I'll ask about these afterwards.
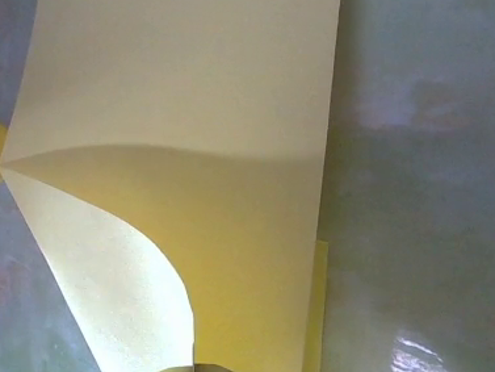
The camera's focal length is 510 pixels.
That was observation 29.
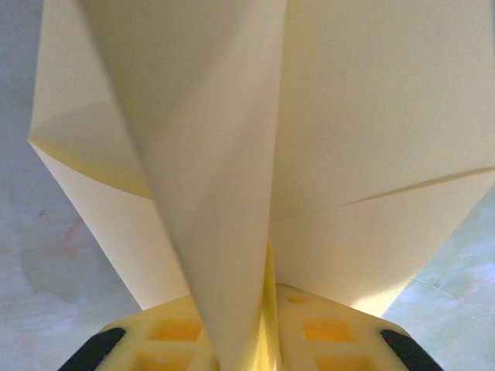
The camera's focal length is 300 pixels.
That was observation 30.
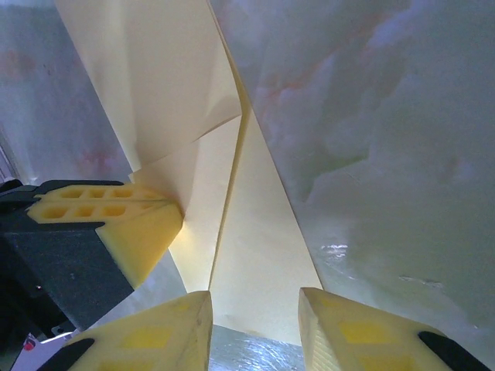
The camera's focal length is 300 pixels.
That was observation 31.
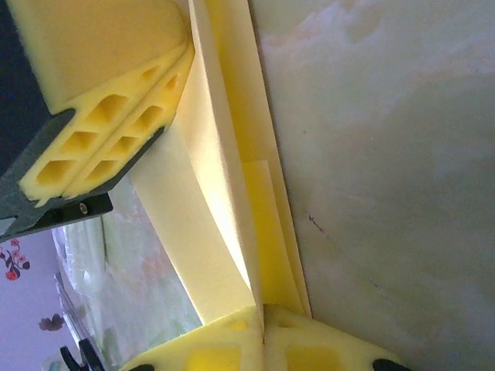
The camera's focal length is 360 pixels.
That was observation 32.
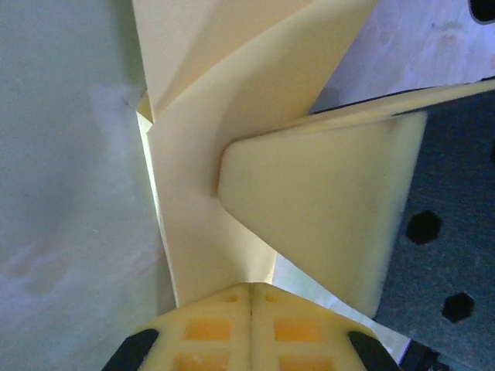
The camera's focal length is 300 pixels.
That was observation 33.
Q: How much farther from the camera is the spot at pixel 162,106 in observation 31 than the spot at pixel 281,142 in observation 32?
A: 53 millimeters
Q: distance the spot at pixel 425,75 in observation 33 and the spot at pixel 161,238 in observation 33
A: 176 millimeters
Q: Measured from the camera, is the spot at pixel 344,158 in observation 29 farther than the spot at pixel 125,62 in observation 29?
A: No
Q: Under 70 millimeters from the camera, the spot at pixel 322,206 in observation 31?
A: No
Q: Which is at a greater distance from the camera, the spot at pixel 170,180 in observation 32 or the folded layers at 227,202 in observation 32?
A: The spot at pixel 170,180 in observation 32
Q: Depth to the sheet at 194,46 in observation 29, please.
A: 130 millimeters
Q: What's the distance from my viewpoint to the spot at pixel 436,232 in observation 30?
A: 89 millimeters
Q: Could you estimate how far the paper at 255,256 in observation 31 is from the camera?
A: 127 millimeters
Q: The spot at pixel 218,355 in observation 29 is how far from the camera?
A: 124 millimeters
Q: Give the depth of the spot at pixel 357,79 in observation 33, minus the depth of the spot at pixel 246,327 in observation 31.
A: -33 millimeters
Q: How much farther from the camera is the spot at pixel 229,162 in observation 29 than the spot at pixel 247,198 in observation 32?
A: 37 millimeters
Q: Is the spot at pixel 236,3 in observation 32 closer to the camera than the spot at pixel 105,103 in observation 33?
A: No
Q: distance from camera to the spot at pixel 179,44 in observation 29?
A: 133 millimeters
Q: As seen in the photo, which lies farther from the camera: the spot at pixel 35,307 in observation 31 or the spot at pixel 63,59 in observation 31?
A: The spot at pixel 63,59 in observation 31
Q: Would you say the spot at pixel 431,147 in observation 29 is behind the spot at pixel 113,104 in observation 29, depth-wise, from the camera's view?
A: No
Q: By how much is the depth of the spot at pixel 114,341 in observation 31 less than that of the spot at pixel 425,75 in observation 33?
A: 108 millimeters
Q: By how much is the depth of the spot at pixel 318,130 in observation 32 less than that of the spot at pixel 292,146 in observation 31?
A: 25 millimeters
